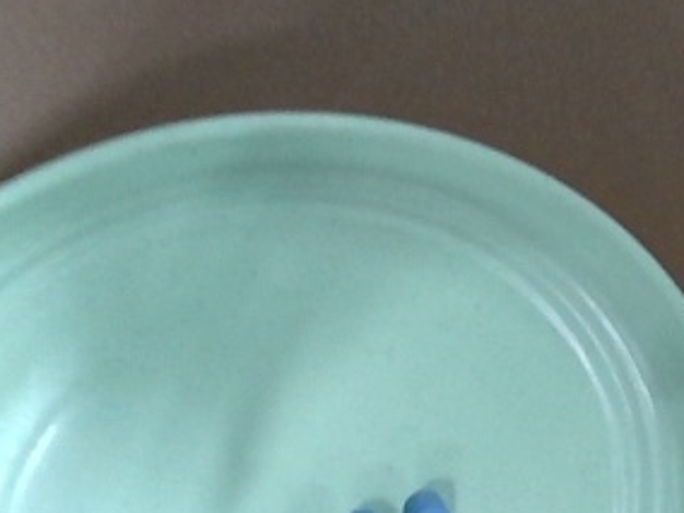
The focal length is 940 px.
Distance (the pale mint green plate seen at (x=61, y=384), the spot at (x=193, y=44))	69 millimetres
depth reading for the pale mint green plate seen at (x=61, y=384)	187 millimetres
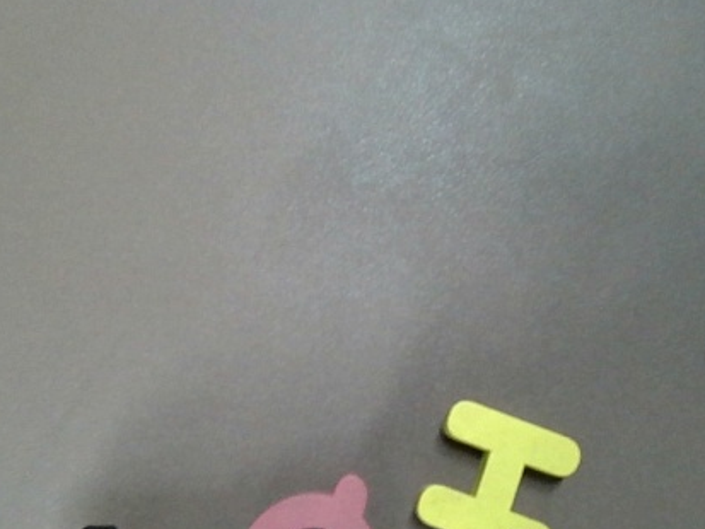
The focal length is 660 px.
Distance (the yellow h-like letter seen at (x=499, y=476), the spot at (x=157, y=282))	94 millimetres
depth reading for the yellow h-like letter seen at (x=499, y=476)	146 millimetres
